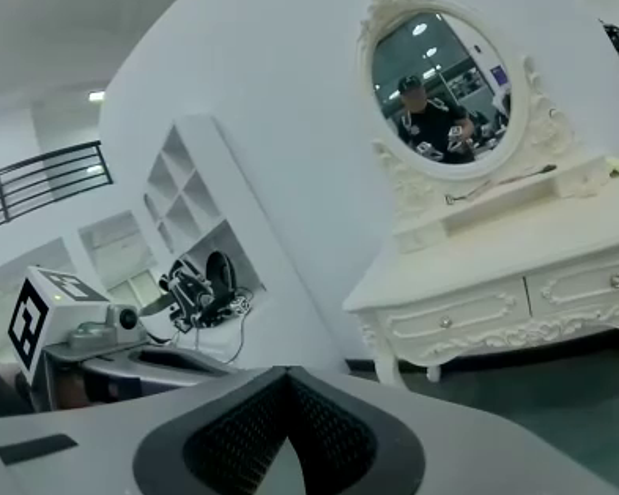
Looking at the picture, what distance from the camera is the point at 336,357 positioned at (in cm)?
139.2

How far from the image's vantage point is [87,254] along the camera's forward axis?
210.1 cm

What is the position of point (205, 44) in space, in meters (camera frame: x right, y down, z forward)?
(-0.564, -1.132, 1.021)

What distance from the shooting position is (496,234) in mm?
577

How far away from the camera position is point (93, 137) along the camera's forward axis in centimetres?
253.1

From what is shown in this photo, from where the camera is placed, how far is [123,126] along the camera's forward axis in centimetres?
181.7

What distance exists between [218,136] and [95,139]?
120.42 inches

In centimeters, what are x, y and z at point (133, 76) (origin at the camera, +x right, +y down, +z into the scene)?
(-148.8, -147.2, 147.6)

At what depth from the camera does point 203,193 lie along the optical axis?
1.249m

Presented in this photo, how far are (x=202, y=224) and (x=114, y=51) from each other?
3206 mm

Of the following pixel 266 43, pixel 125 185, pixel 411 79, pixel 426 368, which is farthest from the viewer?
pixel 125 185

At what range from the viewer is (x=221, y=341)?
3.327ft

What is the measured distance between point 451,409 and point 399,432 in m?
0.024

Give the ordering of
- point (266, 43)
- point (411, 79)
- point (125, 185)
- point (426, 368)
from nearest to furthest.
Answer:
point (411, 79) < point (266, 43) < point (426, 368) < point (125, 185)

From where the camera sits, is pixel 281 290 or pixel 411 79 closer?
pixel 411 79

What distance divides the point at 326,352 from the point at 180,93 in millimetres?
1868

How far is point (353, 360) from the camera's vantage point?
1.374 metres

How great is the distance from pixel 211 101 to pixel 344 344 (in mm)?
1603

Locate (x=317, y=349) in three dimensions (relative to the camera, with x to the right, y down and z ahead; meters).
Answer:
(0.049, 0.583, 1.313)

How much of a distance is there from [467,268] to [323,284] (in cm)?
81.1

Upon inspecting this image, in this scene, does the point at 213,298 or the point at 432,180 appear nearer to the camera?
the point at 432,180

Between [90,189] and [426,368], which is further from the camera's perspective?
[90,189]

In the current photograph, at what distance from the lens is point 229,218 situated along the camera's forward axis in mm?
1133
